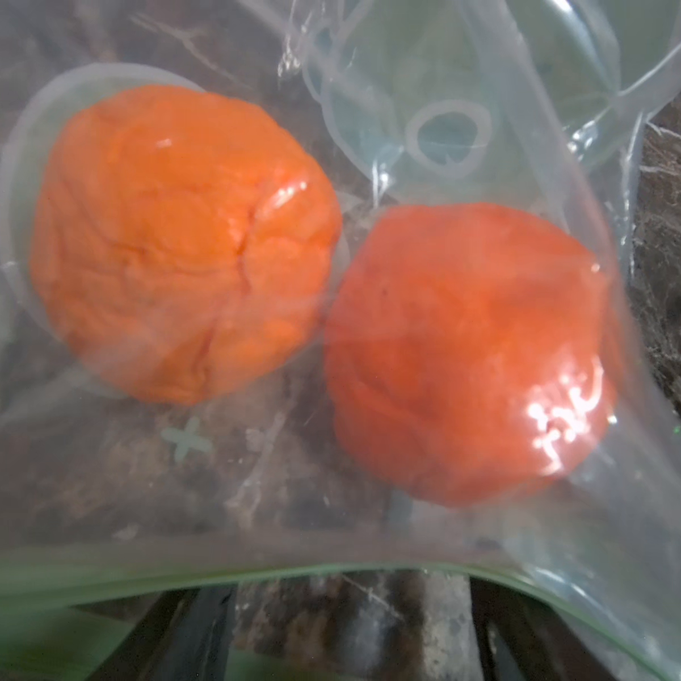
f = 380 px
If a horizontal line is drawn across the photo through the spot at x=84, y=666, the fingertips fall above it.
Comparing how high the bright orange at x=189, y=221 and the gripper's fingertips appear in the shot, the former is higher.
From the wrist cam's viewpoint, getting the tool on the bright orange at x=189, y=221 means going up.
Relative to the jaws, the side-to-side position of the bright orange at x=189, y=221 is 3.0cm to the left.
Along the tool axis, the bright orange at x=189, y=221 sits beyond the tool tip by 1.2cm.
